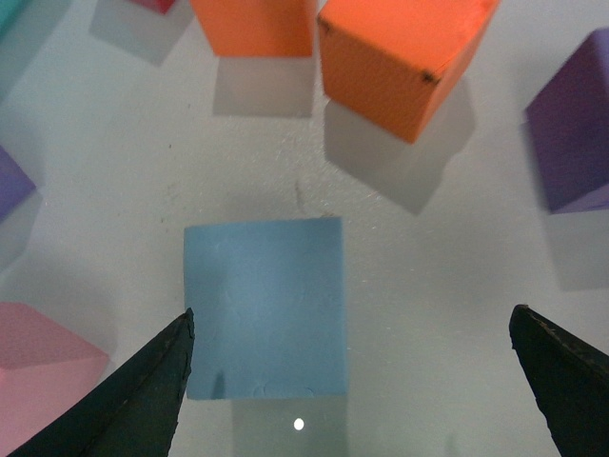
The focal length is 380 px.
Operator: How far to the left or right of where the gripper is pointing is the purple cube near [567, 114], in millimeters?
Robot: 110 to the right
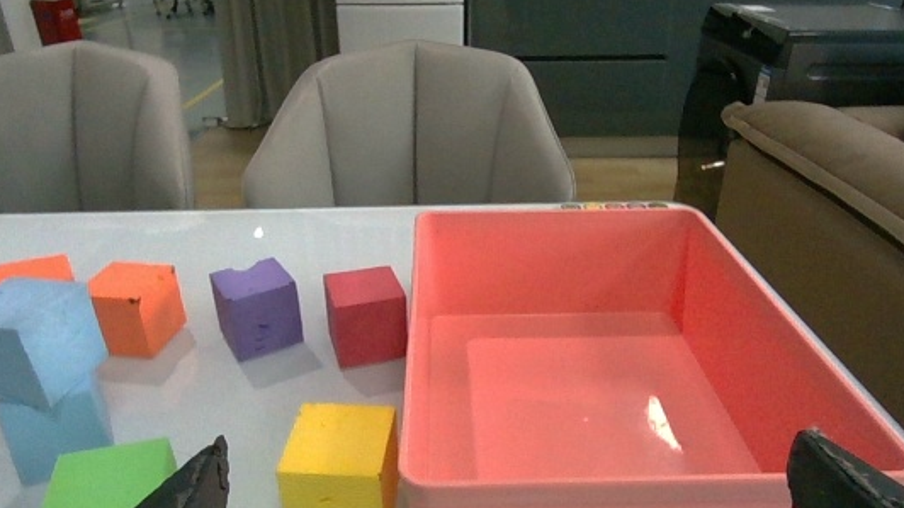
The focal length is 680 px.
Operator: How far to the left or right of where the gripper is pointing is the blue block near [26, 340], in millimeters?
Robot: 248 to the left
